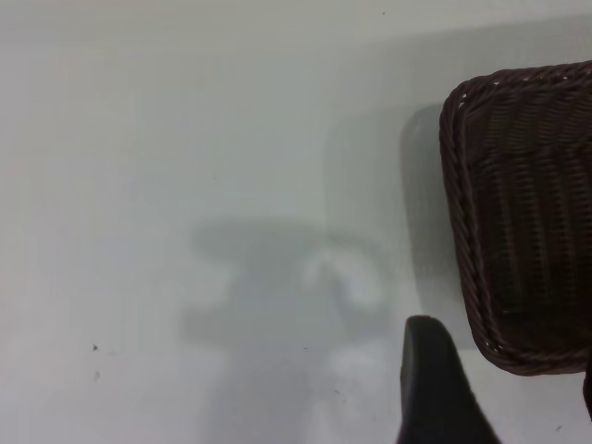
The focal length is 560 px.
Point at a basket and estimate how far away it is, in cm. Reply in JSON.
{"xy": [516, 125], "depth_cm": 43.1}
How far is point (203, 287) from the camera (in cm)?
46.1
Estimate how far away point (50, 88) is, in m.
0.47
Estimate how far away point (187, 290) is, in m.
0.46
